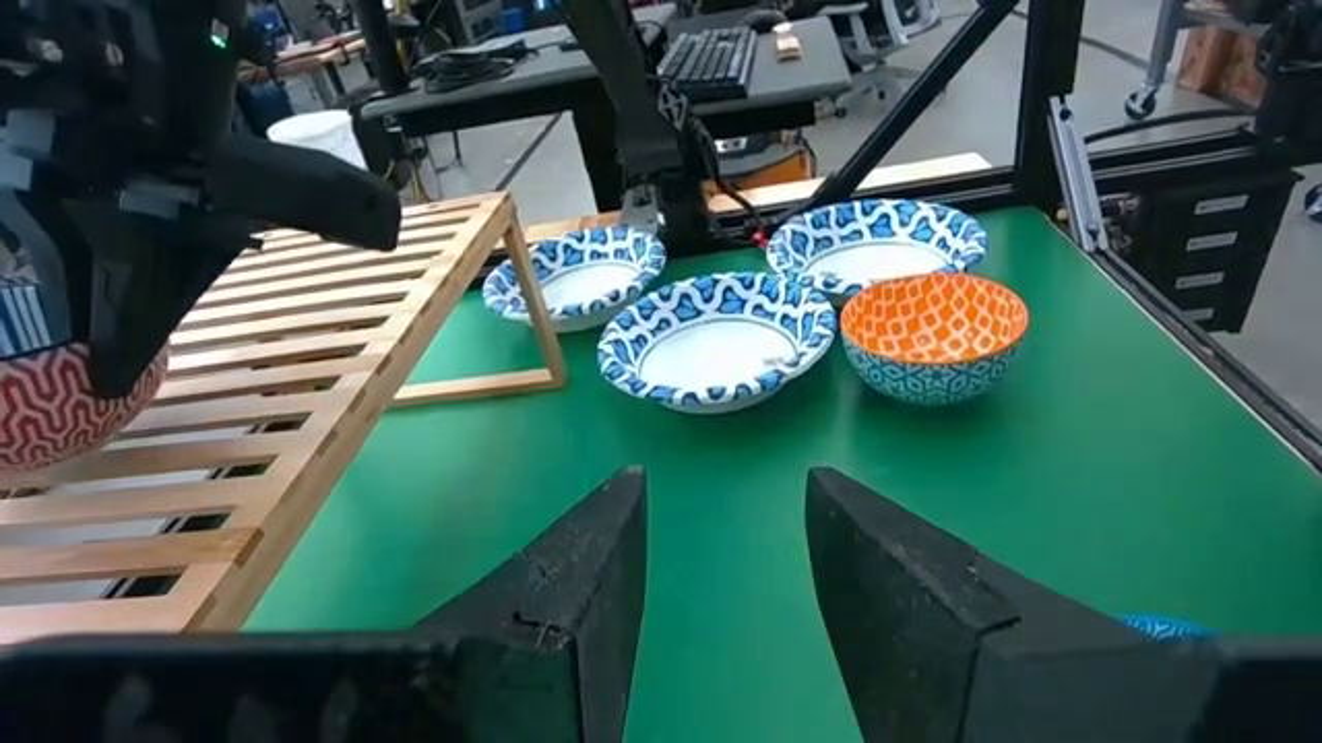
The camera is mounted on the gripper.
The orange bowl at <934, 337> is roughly 11.5 centimetres across.
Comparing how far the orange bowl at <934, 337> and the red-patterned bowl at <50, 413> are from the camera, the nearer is the red-patterned bowl.
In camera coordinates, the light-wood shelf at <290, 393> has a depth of 30.5 centimetres.
